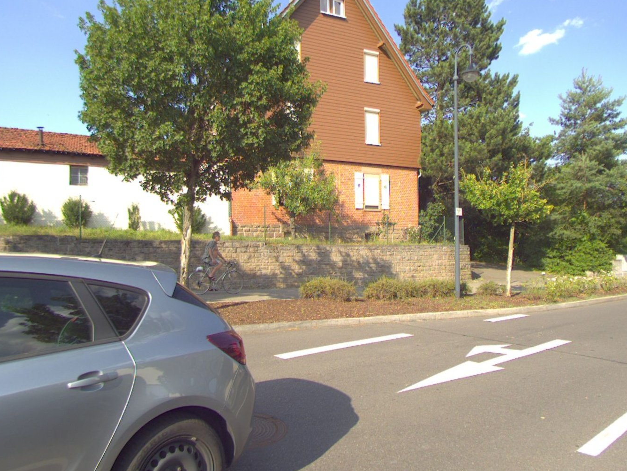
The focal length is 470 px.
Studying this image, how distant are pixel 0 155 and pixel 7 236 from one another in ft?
15.2

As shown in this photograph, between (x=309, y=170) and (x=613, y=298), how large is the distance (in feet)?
36.8

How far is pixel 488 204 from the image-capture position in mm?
13949

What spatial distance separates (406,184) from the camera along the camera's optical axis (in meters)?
24.0

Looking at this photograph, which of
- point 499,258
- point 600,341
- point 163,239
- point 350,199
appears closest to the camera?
point 600,341

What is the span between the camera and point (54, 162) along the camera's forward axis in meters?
17.1

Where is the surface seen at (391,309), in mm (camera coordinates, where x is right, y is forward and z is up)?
(1748, 10539, -1610)

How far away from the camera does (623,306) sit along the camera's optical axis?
1385 cm

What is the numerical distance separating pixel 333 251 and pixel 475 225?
20.4 metres

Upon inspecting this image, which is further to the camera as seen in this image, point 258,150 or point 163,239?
point 163,239

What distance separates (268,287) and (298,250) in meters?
2.02

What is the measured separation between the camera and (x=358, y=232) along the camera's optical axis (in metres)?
22.4

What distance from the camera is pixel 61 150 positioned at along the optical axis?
17.0 m

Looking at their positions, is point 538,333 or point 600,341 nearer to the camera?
point 600,341

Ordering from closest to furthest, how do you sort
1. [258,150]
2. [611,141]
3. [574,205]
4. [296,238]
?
[258,150] → [296,238] → [611,141] → [574,205]

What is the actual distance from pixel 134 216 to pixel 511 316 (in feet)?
44.7

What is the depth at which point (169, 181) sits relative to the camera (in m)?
10.4

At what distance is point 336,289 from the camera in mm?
11754

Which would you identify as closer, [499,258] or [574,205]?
[574,205]

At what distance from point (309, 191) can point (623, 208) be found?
19.3 m

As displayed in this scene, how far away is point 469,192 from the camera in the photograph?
14.4m

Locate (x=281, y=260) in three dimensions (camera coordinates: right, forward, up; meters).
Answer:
(-1.21, 17.29, -0.90)

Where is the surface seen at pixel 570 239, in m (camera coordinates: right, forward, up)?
(15.87, 29.69, -0.23)
